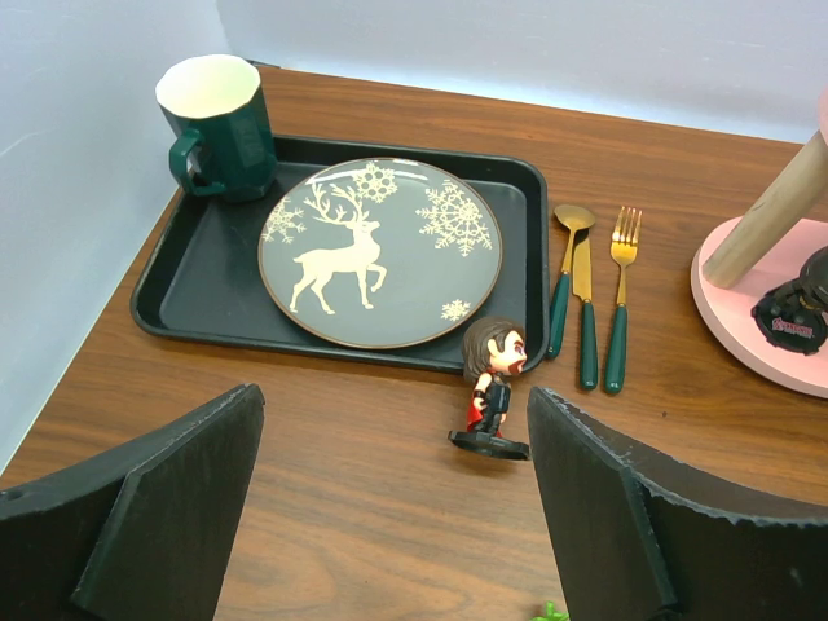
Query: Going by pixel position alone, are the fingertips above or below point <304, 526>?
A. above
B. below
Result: A. above
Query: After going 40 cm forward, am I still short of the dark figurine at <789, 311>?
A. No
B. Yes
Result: A. No
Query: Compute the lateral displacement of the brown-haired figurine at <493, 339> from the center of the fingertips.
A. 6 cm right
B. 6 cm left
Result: A. 6 cm right
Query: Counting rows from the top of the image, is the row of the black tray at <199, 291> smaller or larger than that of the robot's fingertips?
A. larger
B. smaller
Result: B. smaller
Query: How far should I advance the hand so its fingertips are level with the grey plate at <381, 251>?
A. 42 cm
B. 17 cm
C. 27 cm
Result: C. 27 cm
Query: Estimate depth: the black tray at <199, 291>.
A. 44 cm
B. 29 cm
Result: A. 44 cm
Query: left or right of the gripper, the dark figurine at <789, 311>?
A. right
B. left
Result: A. right
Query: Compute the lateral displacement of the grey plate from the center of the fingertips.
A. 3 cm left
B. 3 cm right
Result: A. 3 cm left
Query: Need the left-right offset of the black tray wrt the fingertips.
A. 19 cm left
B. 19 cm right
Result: A. 19 cm left
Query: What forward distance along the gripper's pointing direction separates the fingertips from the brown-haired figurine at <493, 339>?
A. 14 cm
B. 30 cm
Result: A. 14 cm
